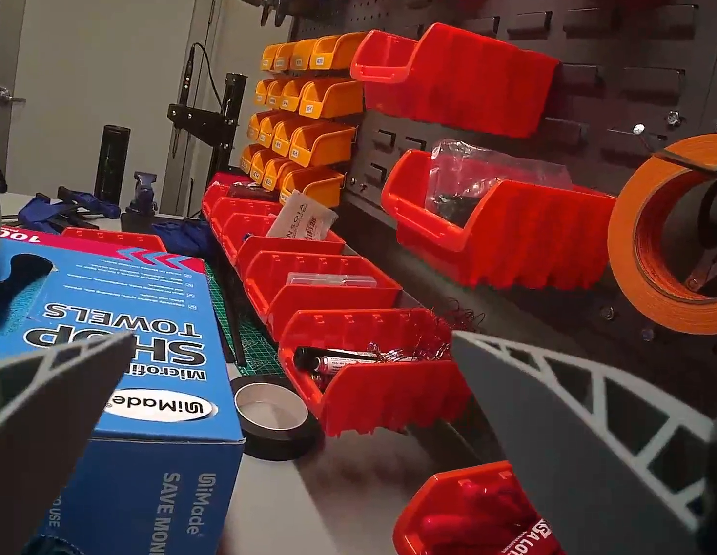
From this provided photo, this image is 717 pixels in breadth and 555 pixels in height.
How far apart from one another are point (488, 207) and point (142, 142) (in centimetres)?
252.0

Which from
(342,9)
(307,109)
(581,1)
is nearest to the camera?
(581,1)

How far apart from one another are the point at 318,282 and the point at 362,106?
13.08 inches

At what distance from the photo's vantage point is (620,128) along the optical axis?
0.37 metres

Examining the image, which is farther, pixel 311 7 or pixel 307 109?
pixel 311 7

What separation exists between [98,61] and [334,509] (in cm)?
248.7

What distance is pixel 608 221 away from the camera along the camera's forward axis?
1.131 ft

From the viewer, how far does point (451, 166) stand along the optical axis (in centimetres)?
35.7

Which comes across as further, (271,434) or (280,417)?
(280,417)

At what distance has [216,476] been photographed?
22.1 cm

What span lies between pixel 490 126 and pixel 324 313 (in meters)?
0.23

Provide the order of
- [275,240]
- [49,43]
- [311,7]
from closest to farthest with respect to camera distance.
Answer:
1. [275,240]
2. [311,7]
3. [49,43]

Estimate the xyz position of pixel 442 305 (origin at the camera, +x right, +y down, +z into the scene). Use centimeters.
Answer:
(9.4, 3.2, 54.2)

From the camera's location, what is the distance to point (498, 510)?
285 millimetres

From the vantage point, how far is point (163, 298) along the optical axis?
321 mm

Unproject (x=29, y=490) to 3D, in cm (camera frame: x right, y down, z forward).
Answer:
(-5.3, 3.6, 7.0)

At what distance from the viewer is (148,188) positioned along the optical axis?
3.387 ft

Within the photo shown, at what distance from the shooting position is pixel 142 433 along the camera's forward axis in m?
0.20

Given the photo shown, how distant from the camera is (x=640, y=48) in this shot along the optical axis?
1.148 feet

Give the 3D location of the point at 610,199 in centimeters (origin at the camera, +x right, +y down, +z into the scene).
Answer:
(17.7, -5.2, 33.4)

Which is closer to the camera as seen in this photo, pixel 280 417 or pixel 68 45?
pixel 280 417

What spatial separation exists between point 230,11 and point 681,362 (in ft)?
8.28

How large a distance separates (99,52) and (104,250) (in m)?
2.34
